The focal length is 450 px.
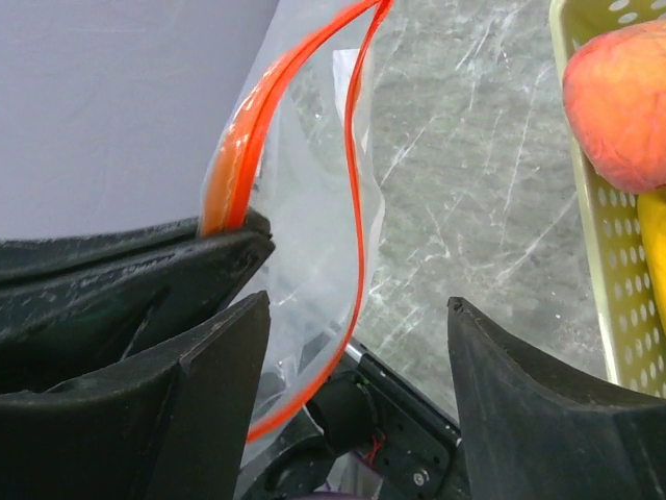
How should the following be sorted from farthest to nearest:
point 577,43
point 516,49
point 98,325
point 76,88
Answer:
1. point 76,88
2. point 516,49
3. point 577,43
4. point 98,325

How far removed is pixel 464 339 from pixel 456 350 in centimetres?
1.3

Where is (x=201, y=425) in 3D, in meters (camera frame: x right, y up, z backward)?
(-0.027, -0.037, -0.097)

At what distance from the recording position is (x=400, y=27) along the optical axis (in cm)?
36.7

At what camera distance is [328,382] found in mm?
400

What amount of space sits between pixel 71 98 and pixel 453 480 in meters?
0.471

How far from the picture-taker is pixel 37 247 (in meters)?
0.144

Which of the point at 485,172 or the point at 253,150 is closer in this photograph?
the point at 253,150

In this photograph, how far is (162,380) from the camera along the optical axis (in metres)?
0.081

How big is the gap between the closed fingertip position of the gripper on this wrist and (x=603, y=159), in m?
0.110

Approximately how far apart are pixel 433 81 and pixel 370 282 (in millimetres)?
178

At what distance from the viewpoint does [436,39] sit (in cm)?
34.1

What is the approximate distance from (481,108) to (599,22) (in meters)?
0.115

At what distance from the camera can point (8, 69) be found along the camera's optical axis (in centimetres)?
39.8

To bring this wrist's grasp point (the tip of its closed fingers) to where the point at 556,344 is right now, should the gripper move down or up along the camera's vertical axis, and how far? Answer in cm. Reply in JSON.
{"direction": "down", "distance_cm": 4.5}

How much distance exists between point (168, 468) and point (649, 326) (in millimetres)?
237

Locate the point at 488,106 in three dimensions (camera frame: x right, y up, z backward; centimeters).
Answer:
(11.1, 10.2, -31.3)

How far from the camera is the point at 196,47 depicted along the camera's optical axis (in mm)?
480

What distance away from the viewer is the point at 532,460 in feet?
0.224

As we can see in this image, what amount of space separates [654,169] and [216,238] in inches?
6.09

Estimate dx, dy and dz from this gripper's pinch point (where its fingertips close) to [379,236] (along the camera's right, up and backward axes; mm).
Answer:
(34, 29, -248)

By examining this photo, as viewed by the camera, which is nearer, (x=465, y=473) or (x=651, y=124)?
(x=651, y=124)

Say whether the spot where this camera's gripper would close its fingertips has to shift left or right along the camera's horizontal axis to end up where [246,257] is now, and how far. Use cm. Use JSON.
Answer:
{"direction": "left", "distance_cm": 3.7}

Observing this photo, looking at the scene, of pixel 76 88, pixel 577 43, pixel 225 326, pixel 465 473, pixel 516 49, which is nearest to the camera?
pixel 225 326

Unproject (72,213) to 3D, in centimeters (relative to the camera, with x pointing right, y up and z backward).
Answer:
(-26.2, 3.7, -47.7)

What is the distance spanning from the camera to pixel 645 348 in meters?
0.211

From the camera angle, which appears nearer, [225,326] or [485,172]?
[225,326]
